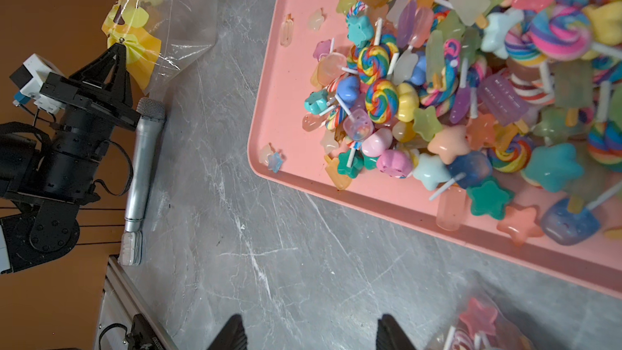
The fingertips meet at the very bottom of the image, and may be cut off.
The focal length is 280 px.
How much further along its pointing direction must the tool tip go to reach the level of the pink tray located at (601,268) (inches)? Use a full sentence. The pink tray located at (601,268) lies ahead of the gripper tips, along the gripper axis, by 1.8 in.
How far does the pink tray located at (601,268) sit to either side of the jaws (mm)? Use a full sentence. To line the gripper up with the pink tray located at (601,268), it needs to move 147 mm to the right.
